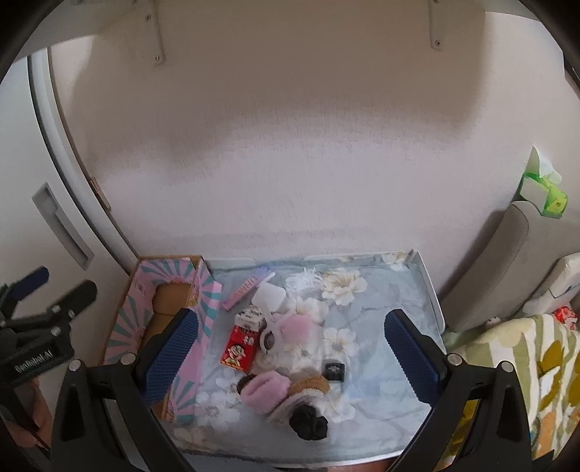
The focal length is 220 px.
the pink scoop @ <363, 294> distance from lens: not in this picture
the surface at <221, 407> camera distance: 31.2 centimeters
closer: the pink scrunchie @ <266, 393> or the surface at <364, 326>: the pink scrunchie @ <266, 393>
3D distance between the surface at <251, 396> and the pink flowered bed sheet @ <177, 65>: no pink flowered bed sheet in view
